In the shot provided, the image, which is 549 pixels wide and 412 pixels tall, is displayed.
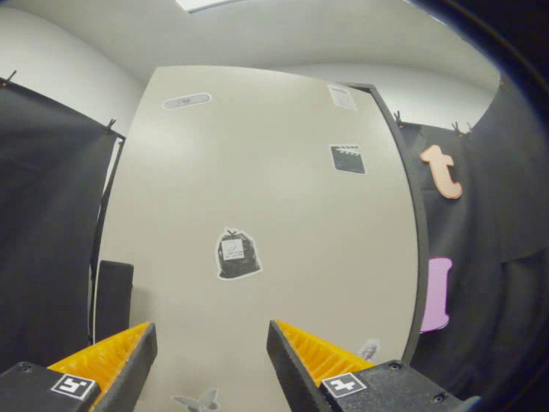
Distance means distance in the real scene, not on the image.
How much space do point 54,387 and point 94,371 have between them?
28mm

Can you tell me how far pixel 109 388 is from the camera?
50 mm

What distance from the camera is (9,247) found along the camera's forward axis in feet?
0.903

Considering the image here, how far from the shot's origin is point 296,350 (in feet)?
0.347

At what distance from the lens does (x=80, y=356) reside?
6.2cm

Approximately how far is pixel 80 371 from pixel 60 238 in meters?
0.526

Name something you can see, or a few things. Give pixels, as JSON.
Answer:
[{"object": "pale cabinet door", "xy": [264, 273]}, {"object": "dark handle", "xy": [114, 298]}]

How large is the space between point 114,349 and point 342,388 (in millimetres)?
114

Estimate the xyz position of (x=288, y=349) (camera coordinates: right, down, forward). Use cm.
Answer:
(1.3, 8.4, 10.6)

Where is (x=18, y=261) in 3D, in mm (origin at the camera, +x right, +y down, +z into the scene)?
(-583, 130, 294)

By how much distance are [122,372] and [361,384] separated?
104 mm

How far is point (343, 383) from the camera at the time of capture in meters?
0.065

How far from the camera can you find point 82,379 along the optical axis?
42 millimetres

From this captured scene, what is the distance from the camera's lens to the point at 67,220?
1.328 ft

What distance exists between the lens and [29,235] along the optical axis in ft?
1.108
